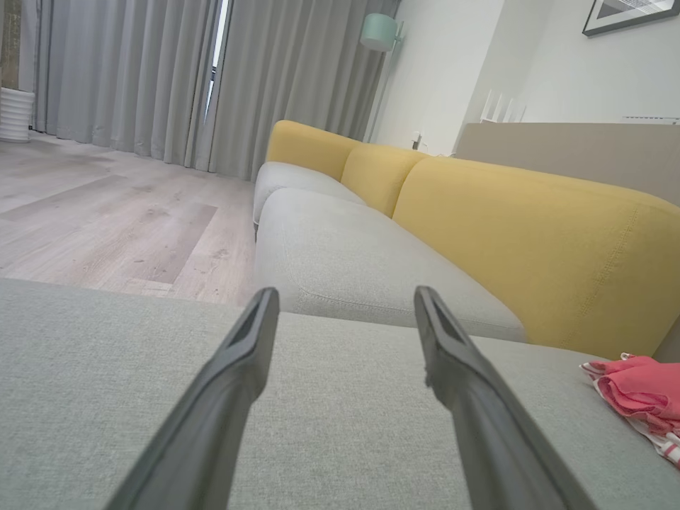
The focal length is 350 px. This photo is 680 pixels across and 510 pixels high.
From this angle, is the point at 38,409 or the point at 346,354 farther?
the point at 346,354

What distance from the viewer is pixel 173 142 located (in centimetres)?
327.5

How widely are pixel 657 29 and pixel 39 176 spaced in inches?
114.34

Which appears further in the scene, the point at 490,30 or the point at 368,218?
the point at 490,30

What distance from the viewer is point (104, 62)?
2974 mm

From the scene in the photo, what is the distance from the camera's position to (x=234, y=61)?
3194mm

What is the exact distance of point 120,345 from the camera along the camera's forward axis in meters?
0.286

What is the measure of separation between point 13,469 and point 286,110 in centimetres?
359.3

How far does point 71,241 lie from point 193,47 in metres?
2.557

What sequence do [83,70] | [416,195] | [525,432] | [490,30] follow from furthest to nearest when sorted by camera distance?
[83,70], [490,30], [416,195], [525,432]

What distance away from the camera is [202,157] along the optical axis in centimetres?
337.9

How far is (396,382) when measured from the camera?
33.0cm

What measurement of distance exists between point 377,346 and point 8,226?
4.986ft

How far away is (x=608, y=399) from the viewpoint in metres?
0.395

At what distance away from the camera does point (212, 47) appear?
10.240 feet

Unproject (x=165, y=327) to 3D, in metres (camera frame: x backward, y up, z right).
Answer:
(-0.333, -0.071, -0.169)

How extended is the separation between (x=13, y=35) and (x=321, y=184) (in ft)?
7.830

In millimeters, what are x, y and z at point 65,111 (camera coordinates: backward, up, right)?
(-3006, 1252, -2390)

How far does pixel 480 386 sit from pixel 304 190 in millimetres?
1475

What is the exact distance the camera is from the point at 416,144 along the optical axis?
2371mm

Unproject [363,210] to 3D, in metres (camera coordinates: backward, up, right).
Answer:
(-1.407, 0.180, 0.095)

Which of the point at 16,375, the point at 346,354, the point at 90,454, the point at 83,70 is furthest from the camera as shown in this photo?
the point at 83,70

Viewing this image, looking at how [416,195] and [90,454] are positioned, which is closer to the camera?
[90,454]
